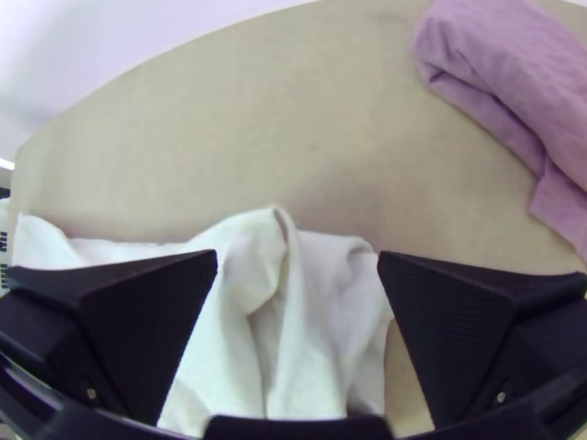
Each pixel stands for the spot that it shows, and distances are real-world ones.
- Between the point at (x=388, y=72) and the point at (x=96, y=81), what's the distance?
- about 0.422 metres
- Can you tell how far the point at (x=388, y=72) is from the camera?
- about 0.177 metres
- Give me the depth of the point at (x=160, y=332).
- about 0.072 metres
